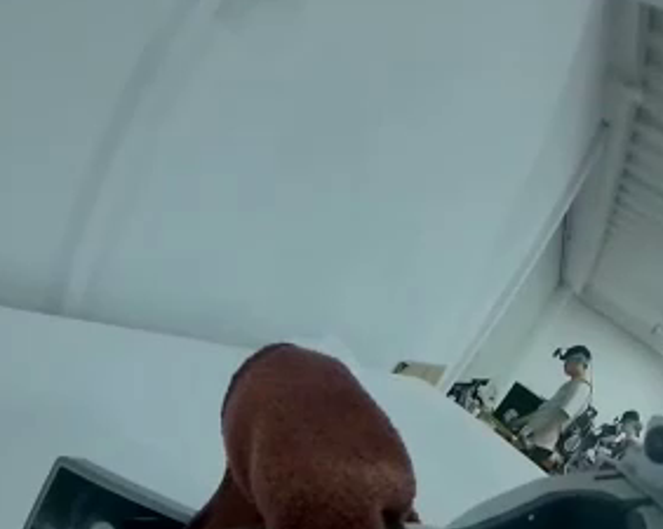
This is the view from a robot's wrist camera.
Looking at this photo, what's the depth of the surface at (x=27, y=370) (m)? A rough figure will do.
It's about 0.24 meters away.
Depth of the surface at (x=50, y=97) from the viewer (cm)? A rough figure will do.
Around 29 centimeters.
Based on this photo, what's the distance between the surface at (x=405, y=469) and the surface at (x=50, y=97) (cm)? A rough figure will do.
approx 42 centimeters
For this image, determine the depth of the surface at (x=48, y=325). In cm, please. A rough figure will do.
Around 31 centimeters.
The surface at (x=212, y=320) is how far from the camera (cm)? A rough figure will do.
Approximately 54 centimeters.
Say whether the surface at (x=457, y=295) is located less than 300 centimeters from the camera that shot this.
Yes.
